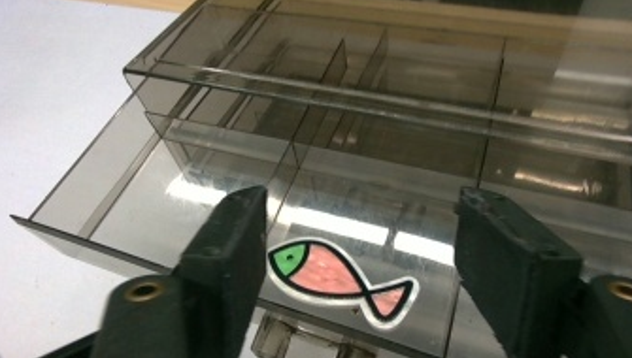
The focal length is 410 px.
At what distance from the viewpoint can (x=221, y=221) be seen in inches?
3.19

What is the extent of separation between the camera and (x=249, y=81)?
0.17 metres

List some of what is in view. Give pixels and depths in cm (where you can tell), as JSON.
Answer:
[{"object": "fish sticker", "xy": [340, 281], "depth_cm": 13.6}, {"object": "small clear handle", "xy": [312, 349]}]

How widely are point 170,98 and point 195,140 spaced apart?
0.070ft

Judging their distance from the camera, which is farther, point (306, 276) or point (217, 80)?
point (217, 80)

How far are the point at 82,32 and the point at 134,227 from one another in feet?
0.93

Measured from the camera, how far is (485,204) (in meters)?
0.09

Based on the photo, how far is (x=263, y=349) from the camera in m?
0.12

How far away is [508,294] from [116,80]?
36.6 cm

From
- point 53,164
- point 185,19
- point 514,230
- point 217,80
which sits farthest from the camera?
point 53,164

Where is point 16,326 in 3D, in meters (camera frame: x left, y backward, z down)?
(0.163, -0.224, 0.081)

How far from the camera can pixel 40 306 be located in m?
0.23

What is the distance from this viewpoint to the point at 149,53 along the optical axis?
181 millimetres

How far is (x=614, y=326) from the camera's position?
0.06 meters

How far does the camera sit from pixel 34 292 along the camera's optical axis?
23.6 cm

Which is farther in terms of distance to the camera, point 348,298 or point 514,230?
point 348,298

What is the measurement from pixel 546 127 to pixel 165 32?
0.536 feet

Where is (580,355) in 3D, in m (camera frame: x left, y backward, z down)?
(-0.044, -0.066, 0.030)
